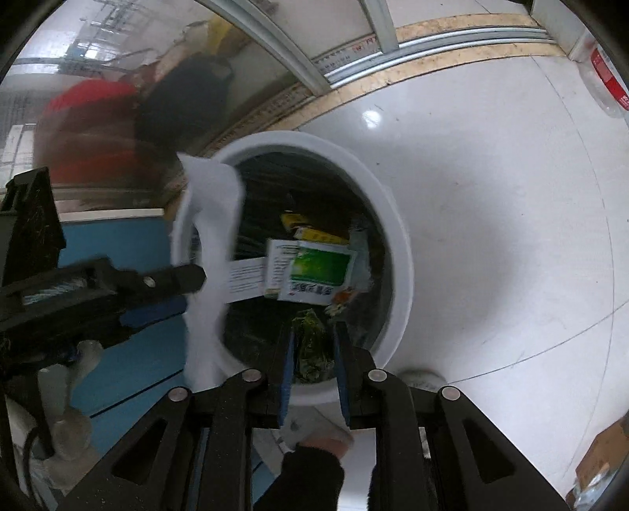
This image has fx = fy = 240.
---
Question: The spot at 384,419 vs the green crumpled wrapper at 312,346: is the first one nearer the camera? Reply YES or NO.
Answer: YES

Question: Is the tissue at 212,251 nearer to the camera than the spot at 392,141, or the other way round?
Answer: tissue at 212,251

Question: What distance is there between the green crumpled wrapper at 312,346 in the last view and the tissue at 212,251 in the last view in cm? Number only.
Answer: 8.9

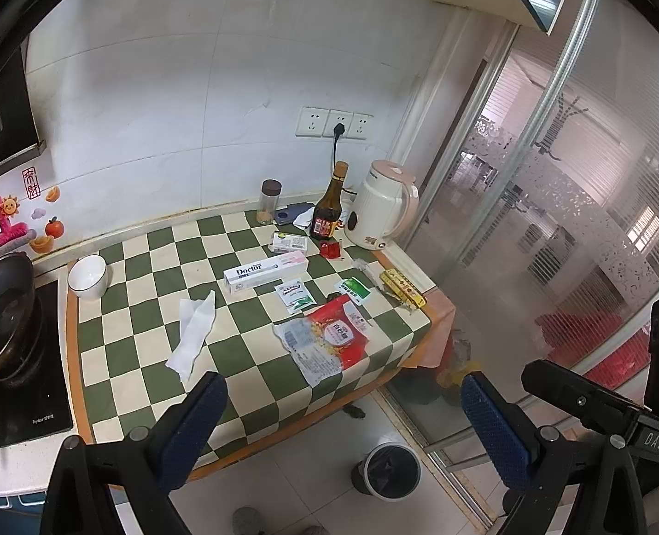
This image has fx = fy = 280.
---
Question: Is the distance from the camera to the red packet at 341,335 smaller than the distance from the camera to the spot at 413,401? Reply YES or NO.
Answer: YES

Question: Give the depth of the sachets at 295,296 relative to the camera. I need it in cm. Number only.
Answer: 65.0

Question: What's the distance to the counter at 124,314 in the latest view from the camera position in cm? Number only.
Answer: 48.7

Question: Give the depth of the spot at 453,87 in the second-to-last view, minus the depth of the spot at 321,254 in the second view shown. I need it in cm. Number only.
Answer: -49.6

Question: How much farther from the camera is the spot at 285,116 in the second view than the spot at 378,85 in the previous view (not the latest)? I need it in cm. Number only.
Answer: 32.9

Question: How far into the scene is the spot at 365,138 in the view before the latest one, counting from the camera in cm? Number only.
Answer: 36.9

